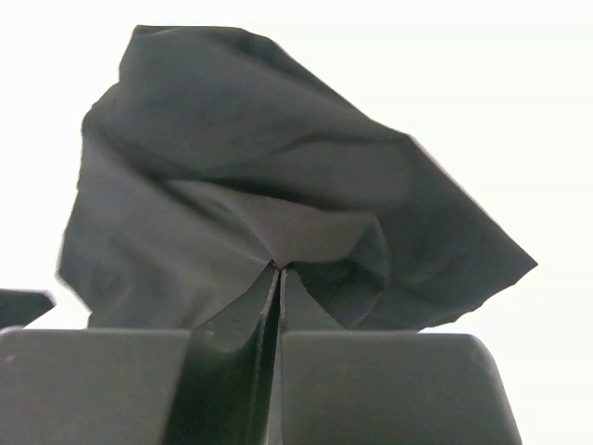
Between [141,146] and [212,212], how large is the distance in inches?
2.37

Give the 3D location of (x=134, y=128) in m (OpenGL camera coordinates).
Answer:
(-0.096, 0.059, -0.213)

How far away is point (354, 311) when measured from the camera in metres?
0.202

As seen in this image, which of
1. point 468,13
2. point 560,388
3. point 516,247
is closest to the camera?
point 468,13

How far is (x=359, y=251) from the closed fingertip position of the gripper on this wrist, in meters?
0.064

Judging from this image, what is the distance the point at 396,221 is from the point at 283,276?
0.097 metres

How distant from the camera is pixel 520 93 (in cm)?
17.8

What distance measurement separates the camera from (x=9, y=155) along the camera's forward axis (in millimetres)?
288

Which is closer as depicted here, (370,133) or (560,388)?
(370,133)

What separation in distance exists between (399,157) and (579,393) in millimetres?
196

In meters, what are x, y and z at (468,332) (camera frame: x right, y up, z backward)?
(0.112, -0.068, -0.235)

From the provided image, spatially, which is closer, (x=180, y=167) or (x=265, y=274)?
(x=265, y=274)

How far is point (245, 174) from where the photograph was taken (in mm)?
205

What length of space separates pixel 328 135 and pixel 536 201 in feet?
0.388

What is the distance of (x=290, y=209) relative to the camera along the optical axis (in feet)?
0.648

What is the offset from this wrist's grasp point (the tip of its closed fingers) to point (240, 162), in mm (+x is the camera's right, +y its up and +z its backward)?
(-25, 53, -54)

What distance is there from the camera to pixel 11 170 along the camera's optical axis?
29.3 centimetres

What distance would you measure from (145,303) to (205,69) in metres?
0.159

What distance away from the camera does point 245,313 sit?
91 mm

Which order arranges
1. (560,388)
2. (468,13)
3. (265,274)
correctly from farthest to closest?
1. (560,388)
2. (468,13)
3. (265,274)

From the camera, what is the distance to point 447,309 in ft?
0.686

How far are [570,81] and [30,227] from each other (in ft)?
1.301

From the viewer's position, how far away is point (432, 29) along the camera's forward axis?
0.178 metres

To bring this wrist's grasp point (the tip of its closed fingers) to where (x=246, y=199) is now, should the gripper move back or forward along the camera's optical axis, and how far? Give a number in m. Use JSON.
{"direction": "forward", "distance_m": 0.052}

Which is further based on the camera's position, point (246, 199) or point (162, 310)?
point (162, 310)

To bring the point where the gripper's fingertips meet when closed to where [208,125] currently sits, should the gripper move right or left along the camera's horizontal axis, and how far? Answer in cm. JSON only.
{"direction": "left", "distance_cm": 4.3}

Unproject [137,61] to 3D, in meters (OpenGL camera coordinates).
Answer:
(-0.088, 0.092, -0.200)
